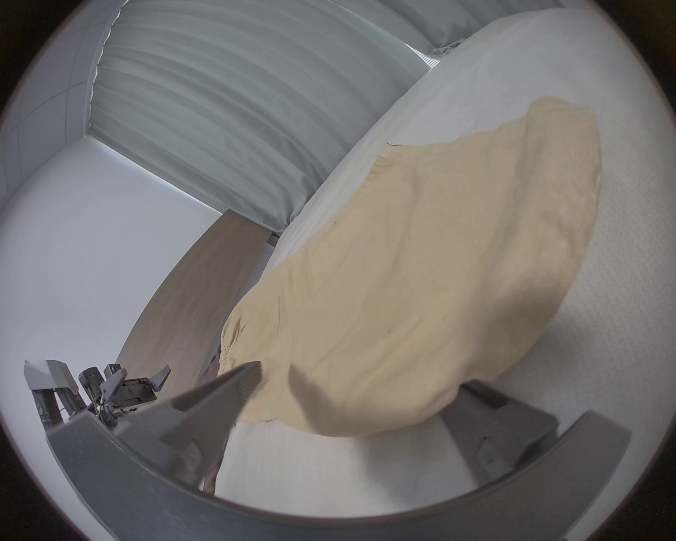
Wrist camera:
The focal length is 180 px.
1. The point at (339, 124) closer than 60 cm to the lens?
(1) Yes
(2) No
(2) No
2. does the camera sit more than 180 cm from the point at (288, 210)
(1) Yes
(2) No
(2) No
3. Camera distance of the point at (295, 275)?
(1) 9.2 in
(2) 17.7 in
(1) 9.2 in
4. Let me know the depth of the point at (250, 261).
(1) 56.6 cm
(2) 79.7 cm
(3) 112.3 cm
(3) 112.3 cm
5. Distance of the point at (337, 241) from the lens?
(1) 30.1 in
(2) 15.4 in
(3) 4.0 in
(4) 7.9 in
(4) 7.9 in
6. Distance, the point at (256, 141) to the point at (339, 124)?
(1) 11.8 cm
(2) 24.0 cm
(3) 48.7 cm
(3) 48.7 cm
